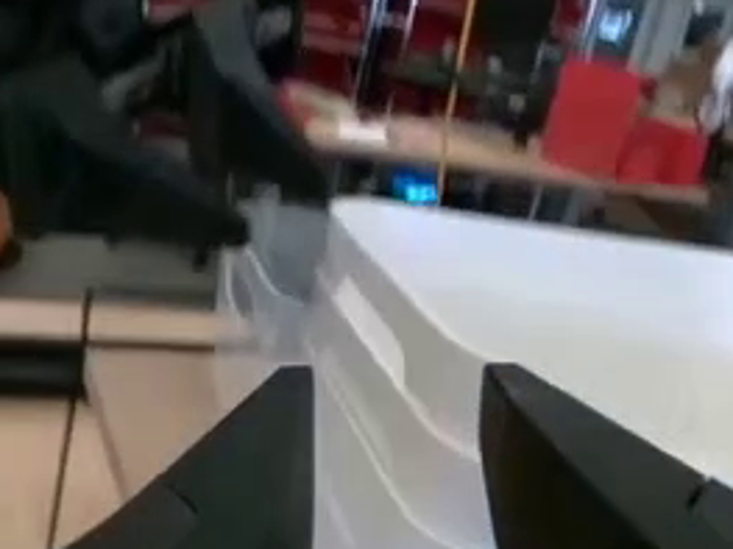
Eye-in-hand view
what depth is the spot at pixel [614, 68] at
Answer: The distance from the camera to the spot at pixel [614, 68] is 2860 mm.
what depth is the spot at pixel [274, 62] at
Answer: The distance from the camera to the spot at pixel [274, 62] is 347 mm.
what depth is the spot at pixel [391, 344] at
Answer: The distance from the camera to the spot at pixel [391, 344] is 251 mm.
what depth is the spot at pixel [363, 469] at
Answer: The distance from the camera to the spot at pixel [363, 469] is 253 mm.
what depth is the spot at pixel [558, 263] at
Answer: The distance from the camera to the spot at pixel [558, 263] is 349 mm.
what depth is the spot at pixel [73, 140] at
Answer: The distance from the camera to the spot at pixel [73, 140] is 267 mm.
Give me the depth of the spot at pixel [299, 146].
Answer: The depth of the spot at pixel [299, 146] is 301 mm.
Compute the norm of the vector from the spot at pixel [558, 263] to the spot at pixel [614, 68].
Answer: As the crow flies, the spot at pixel [558, 263] to the spot at pixel [614, 68] is 2686 mm.
